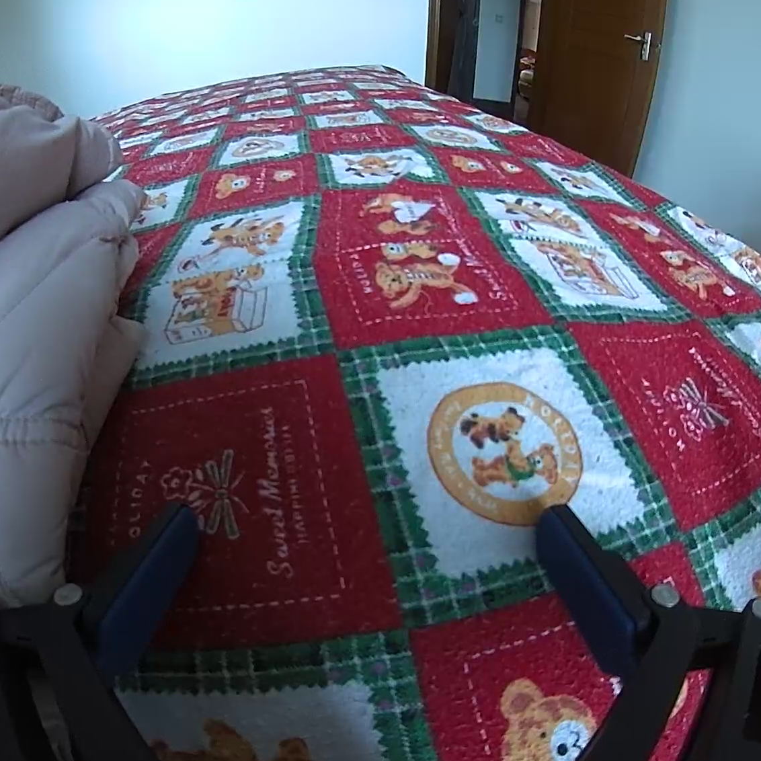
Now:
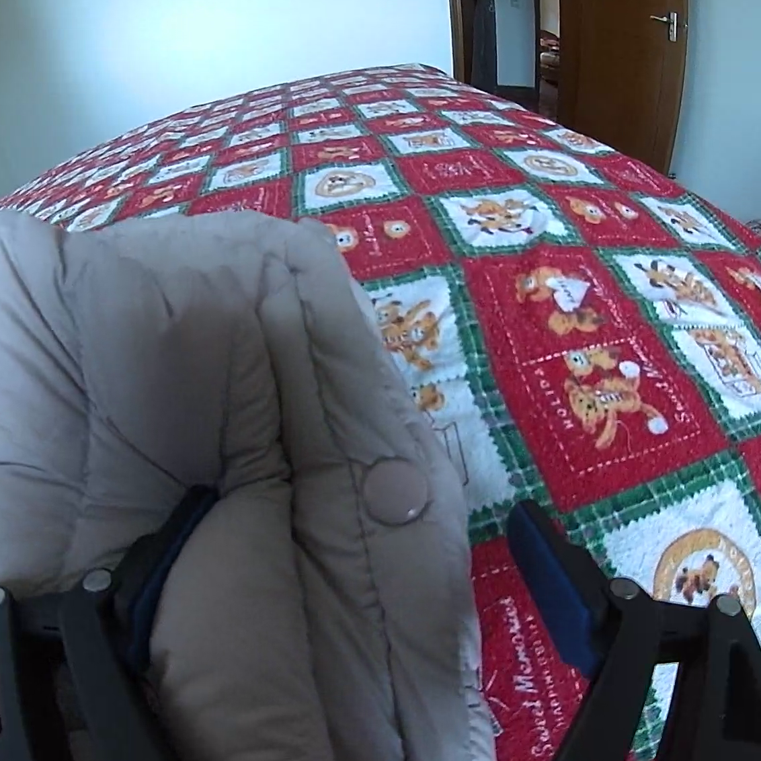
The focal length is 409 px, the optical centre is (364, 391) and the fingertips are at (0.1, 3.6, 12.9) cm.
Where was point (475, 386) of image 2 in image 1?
[293, 264]
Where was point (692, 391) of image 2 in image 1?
[516, 278]
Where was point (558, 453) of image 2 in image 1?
[350, 308]
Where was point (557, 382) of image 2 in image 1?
[369, 263]
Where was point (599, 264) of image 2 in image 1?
[456, 196]
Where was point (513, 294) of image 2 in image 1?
[357, 210]
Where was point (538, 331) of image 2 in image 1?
[366, 230]
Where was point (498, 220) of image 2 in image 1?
[374, 168]
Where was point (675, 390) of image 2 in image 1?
[495, 276]
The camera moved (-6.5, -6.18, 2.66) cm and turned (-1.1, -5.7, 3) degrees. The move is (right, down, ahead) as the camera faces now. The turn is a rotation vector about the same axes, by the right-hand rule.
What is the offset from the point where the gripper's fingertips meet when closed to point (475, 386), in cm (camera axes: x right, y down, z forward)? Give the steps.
Match in image 1: (293, 264)
Lens distortion: small
Without the rotation = (293, 264) rotated by (1.1, 5.7, -3) degrees = (327, 260)
Shift in x = 327 - 475 = -148 px
Pixels from centre = 327 - 364 = -37 px
Depth = (focal length * move right - pixels from centre * move ahead) / shift = (409 * (-6.5) - (-37) * 2.66) / (-148) = (-2658.5 - (-98.42)) / (-148) = -2560.08 / (-148) = 17.3 cm
Right of the camera = (x - centre x) * depth / focal length = (475 - 364) * 17.3 / 409 = 4.7 cm
Down from the camera = (y - centre y) * depth / focal length = (386 - 391) * 17.3 / 409 = -0.2 cm
Offset = (right, down, depth) - fingertips = (4.7, -0.2, 17.3) - (0.1, 3.6, 12.9) = (4.6, -3.8, 4.4) cm
Between the fingers? no
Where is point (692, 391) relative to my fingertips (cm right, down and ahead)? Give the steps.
Match in image 1: (516, 278)
Lens distortion: too large to triangulate
Depth ≈ 14.8 cm
Right of the camera ≈ 15.5 cm
Down from the camera ≈ 0.0 cm
Offset = (right, down, depth) - fingertips = (15.5, 0.0, 14.8) - (0.1, 3.6, 12.9) = (15.4, -3.6, 1.9) cm
Between the fingers? no
